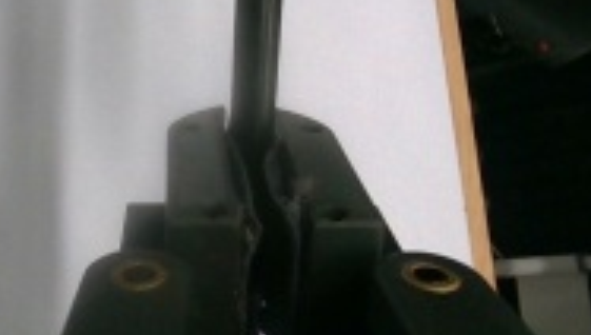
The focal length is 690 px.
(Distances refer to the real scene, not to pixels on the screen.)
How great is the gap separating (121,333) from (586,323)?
177.9cm

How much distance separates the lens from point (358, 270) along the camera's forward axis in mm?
79

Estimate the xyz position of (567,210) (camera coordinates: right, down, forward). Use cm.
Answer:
(78.5, 12.2, 219.8)

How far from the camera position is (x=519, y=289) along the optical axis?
1.787 meters

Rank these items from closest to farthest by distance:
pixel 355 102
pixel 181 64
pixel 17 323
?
pixel 17 323 < pixel 181 64 < pixel 355 102

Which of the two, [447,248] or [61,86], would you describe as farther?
[447,248]

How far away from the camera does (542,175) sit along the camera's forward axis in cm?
224.7

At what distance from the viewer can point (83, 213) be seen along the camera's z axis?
0.207 meters

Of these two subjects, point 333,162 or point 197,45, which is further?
point 197,45

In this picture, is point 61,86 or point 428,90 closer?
point 61,86

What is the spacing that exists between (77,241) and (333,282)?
0.144 meters

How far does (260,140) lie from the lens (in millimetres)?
99

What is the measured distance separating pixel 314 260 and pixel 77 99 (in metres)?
0.155

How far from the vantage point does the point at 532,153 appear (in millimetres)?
2266

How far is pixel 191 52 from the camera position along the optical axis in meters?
0.264

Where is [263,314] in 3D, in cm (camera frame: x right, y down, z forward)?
(-0.4, 1.8, 8.7)

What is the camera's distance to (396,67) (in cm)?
42.2

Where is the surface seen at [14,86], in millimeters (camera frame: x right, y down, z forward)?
(-83, -24, 192)

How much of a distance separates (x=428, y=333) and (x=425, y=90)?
0.399 meters

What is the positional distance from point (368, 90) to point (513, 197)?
2.010 meters

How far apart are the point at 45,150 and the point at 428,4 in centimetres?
34.7

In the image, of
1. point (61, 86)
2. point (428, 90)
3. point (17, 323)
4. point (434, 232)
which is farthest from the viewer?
point (428, 90)

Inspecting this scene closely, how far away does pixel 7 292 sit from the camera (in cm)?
18.1
